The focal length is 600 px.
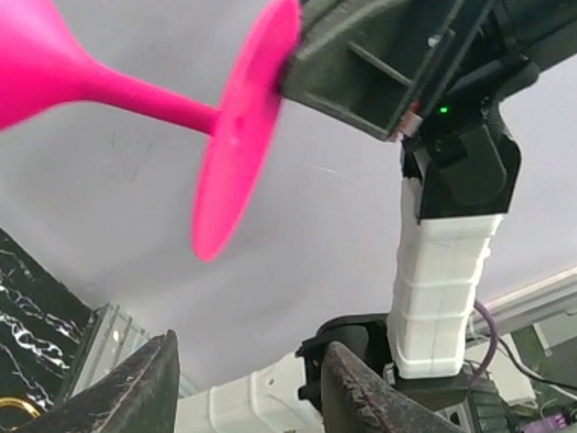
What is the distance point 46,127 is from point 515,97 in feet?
1.817

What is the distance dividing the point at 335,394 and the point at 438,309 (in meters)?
0.357

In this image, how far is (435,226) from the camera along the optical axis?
0.397 m

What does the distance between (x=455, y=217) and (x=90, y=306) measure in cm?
62.8

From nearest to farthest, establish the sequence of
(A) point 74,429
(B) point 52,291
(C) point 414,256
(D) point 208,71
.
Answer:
(A) point 74,429 → (C) point 414,256 → (D) point 208,71 → (B) point 52,291

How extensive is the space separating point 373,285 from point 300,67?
697 mm

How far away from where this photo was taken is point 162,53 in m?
0.673

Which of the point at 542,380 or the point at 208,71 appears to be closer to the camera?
the point at 208,71

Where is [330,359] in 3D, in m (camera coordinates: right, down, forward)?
(0.009, 0.031, 0.128)

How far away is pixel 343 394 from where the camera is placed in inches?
4.20

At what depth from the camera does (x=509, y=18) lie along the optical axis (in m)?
0.314

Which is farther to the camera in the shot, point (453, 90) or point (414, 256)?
point (414, 256)

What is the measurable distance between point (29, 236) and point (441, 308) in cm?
58.0

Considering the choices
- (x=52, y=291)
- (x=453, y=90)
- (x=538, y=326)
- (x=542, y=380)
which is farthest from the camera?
(x=538, y=326)

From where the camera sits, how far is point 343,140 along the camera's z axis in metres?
0.731

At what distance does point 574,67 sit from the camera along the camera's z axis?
0.680m

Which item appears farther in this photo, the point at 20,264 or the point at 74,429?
the point at 20,264

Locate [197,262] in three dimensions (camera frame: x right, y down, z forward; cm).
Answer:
(-12.9, 6.6, 83.7)

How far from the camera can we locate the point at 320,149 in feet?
2.418

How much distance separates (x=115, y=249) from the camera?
0.823 metres

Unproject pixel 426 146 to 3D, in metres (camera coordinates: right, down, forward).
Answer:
(0.079, -0.040, 0.351)

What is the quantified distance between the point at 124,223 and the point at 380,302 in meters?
0.385

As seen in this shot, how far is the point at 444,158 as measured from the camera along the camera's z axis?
349mm
